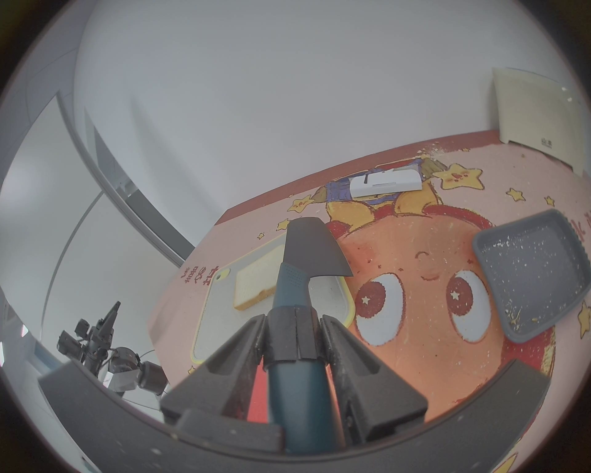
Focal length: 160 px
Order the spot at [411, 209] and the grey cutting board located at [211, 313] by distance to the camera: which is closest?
The spot at [411, 209] is in front.

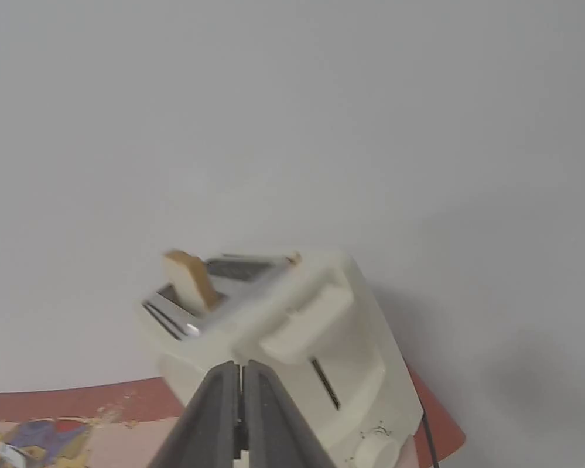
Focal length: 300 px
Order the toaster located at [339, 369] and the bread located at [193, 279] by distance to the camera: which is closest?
The toaster is in front.

